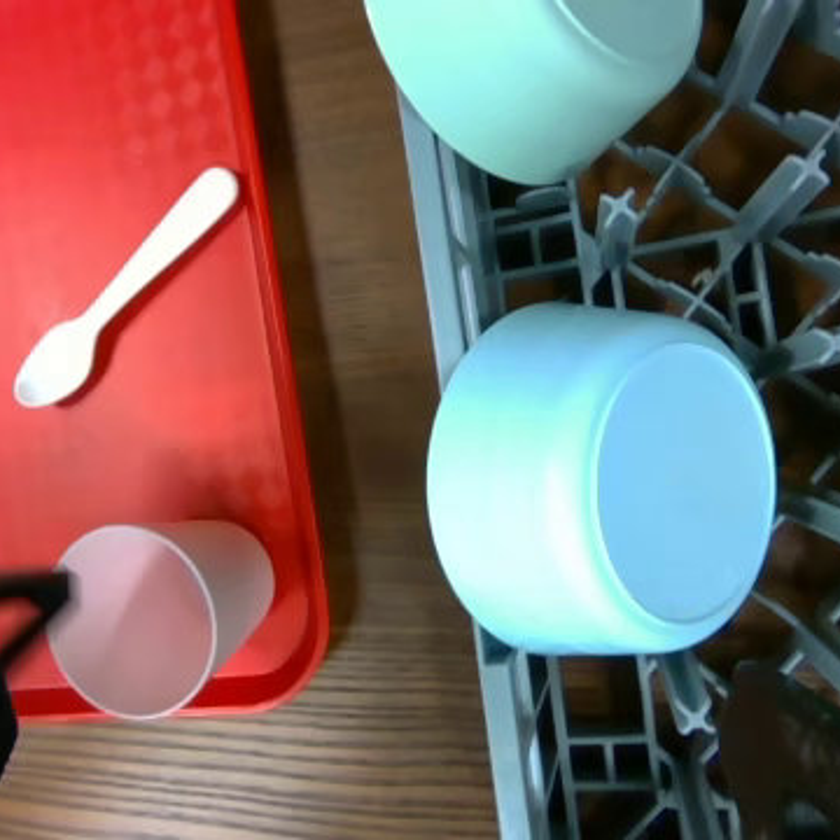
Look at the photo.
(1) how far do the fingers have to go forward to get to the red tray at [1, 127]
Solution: About 36.4 cm.
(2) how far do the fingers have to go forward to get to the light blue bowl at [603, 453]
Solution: About 10.4 cm.
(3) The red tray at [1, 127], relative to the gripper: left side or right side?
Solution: Going by the photo, left.
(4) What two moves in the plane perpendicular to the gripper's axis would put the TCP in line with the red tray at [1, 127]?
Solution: Go 19.7 cm left and 4.6 cm up.
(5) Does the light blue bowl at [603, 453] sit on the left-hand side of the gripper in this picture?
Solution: no
